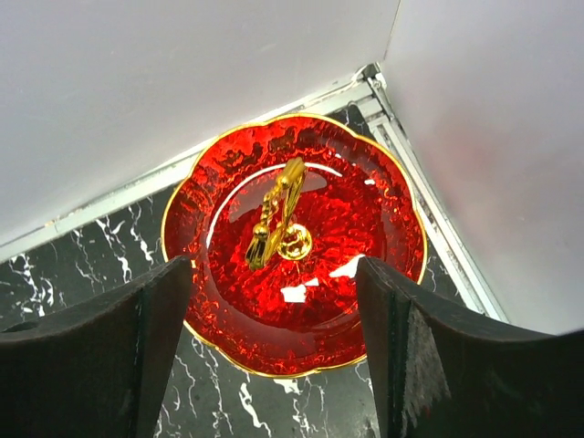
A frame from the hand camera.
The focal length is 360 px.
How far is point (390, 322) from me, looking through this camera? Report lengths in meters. roughly 0.098 m
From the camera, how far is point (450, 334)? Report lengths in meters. roughly 0.065 m
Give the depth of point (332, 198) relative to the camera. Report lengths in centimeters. roughly 23.0 cm
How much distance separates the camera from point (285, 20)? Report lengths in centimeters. roughly 36.5 cm
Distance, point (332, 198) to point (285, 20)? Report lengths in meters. roughly 0.236 m
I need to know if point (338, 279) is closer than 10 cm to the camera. no
